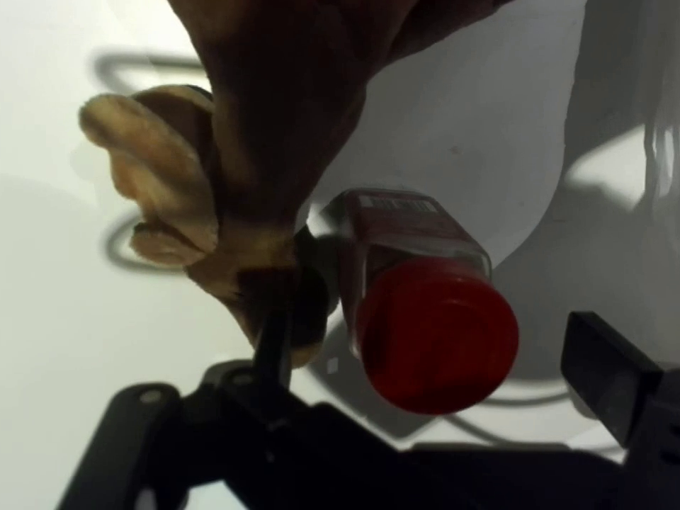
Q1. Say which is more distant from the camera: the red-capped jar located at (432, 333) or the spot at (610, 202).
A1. The spot at (610, 202).

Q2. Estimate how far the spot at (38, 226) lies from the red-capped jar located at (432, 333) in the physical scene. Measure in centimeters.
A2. 18.9 centimeters.

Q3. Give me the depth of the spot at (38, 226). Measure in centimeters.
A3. 23.2 centimeters.

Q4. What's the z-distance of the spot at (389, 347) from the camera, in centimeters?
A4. 13.8 centimeters.

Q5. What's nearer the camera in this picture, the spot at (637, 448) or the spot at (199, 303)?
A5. The spot at (637, 448).

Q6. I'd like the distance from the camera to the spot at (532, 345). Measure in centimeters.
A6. 27.1 centimeters.

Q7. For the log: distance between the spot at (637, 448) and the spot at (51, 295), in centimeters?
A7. 24.3 centimeters.

